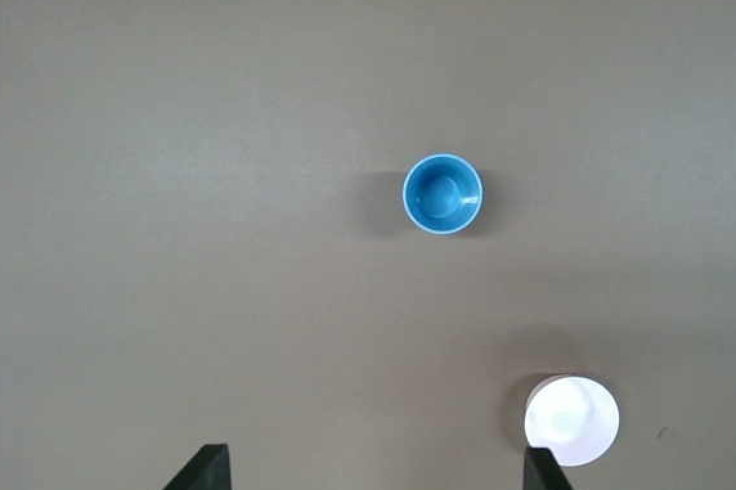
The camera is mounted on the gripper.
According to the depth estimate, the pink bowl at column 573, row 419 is 0.670 meters from the camera.
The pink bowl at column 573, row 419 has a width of 0.124 meters.
